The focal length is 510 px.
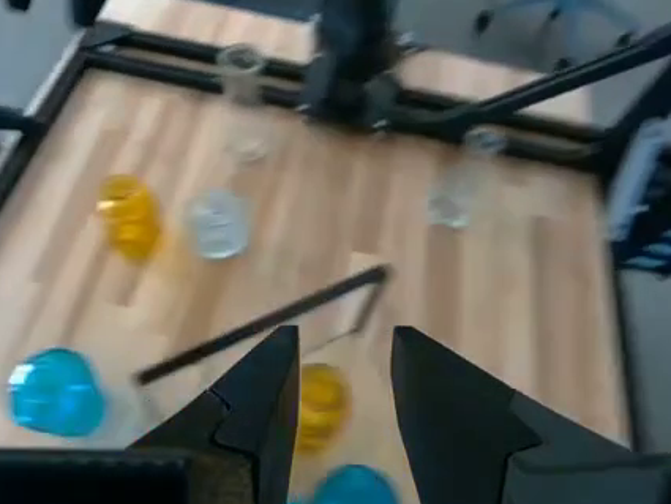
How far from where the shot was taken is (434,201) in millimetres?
663

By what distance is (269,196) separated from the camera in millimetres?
635

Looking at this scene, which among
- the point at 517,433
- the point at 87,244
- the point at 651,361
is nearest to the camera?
the point at 517,433

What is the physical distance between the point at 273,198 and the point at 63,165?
0.864 ft

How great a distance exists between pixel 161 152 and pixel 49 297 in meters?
0.23

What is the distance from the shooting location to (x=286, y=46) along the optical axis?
0.77m

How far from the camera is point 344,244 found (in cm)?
61.6

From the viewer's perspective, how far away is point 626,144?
0.68m

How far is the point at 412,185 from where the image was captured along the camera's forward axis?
677mm

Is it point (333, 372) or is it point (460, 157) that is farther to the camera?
point (460, 157)

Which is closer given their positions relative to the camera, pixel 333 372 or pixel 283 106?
pixel 333 372

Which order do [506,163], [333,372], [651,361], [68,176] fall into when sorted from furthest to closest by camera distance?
1. [651,361]
2. [506,163]
3. [68,176]
4. [333,372]

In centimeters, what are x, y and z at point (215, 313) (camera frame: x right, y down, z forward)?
(-13.1, 6.7, 54.7)

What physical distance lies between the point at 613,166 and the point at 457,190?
22.2cm

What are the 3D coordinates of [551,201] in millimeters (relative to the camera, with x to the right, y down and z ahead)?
(288, -67, 701)

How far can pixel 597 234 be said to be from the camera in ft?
2.24

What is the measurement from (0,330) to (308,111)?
1.479 ft

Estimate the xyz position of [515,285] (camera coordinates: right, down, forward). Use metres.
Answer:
(0.214, 0.040, 0.624)

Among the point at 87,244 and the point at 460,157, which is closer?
the point at 87,244

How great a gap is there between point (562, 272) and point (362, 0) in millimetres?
397

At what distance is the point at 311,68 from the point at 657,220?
1.807 feet

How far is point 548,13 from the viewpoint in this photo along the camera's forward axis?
2.30 meters

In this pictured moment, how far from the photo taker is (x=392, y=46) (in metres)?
0.62
